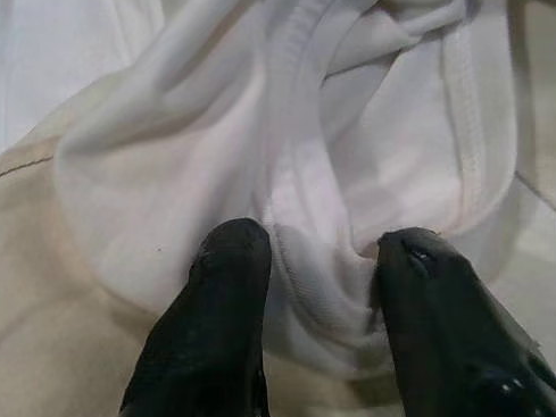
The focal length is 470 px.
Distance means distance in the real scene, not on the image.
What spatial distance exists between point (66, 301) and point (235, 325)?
0.203 feet

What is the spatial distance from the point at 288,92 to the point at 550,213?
67mm

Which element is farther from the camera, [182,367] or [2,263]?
[2,263]

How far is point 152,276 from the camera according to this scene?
0.097 m

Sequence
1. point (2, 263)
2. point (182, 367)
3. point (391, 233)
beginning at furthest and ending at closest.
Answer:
point (2, 263) > point (391, 233) > point (182, 367)

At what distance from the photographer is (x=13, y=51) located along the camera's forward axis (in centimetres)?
28.1

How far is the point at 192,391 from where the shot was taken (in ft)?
0.194

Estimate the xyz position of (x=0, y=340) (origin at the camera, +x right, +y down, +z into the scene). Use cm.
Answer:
(-6.4, 3.0, 10.7)

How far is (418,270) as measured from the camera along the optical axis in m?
0.078

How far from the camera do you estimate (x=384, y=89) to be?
0.409 feet

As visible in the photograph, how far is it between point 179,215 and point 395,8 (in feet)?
0.249

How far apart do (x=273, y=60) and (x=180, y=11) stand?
2.4cm

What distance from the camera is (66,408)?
3.83 inches

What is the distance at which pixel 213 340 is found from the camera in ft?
0.212

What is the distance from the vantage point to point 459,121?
4.66 inches

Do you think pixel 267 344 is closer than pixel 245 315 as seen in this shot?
No

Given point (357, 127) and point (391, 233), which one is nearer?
point (391, 233)

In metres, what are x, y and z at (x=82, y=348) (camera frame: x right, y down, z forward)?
(-0.043, 0.031, 0.103)

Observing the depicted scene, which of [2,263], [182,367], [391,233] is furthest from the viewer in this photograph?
[2,263]

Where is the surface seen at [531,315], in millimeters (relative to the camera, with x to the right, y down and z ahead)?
(55, 23, 100)

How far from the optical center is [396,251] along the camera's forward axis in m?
0.085

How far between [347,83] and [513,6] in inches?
1.89
